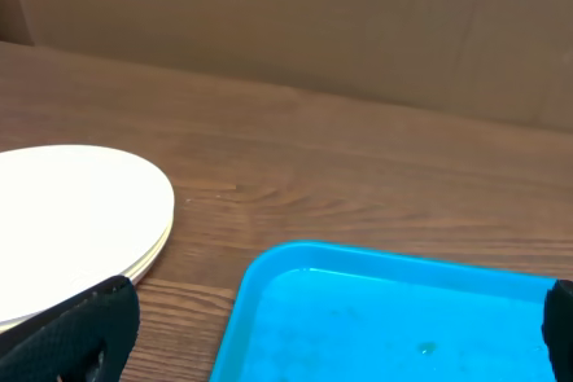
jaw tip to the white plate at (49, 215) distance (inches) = 12
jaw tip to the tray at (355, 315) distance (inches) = 8
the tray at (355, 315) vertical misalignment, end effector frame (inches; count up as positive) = -6
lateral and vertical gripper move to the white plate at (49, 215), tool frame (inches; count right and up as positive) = (-9, -4)
